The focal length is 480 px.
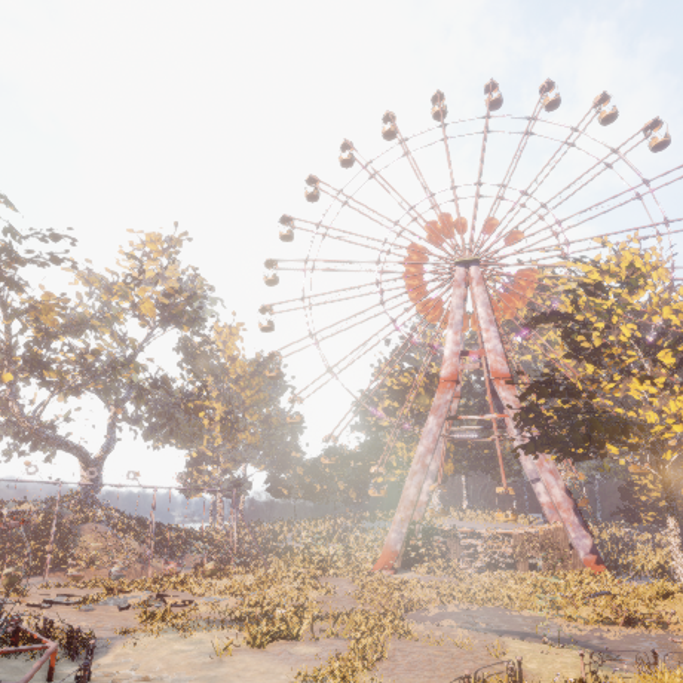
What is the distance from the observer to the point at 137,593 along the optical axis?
915 inches

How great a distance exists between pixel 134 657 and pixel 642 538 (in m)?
68.9

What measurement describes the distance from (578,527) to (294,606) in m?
22.7

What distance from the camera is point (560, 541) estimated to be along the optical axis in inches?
1385

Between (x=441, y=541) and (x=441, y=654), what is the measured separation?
90.5ft

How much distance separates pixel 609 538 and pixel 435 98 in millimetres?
56429

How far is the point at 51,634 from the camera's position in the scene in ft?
45.2

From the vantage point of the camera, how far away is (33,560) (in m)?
31.8

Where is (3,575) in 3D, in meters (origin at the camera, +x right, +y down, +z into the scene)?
(-20.20, 14.07, 26.63)

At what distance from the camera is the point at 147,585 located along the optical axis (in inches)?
1063

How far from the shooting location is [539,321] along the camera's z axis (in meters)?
29.3

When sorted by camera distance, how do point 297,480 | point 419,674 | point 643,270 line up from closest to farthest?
point 419,674 → point 643,270 → point 297,480

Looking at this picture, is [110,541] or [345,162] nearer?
[110,541]

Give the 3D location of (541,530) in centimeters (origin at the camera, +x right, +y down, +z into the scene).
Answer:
(1535, 1479, 3578)

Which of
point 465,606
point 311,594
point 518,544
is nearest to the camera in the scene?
point 311,594

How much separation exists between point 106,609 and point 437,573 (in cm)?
2171

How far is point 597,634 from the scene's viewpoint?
19251 mm

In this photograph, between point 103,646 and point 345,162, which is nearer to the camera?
point 103,646

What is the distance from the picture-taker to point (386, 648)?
48.0 feet

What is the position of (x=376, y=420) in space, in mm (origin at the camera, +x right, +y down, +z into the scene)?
(4000, 9593, 54860)

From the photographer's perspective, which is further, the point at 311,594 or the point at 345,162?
the point at 345,162

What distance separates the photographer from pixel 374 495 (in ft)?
135

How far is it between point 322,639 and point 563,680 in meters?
7.54
